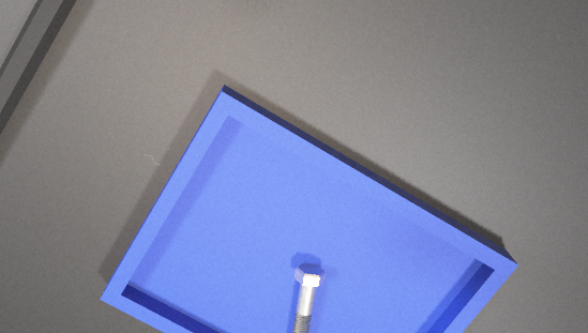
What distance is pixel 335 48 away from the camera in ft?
0.67

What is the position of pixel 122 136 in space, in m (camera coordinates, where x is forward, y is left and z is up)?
(0.211, 0.058, 0.010)

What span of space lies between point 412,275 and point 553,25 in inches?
3.72

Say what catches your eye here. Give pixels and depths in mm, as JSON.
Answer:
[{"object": "tray", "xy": [283, 220], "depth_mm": 220}, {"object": "pencil", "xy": [29, 49], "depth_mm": 190}]

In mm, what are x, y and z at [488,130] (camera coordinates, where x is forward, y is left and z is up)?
(216, -64, 12)

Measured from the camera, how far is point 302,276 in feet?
0.71

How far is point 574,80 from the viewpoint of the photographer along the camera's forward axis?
0.21 metres

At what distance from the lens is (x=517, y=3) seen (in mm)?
203

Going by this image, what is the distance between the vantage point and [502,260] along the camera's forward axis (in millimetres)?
219

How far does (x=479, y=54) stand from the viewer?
0.681 ft

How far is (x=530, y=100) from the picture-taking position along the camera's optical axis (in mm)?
213

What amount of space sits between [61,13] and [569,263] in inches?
7.60

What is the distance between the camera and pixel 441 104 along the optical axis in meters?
0.21
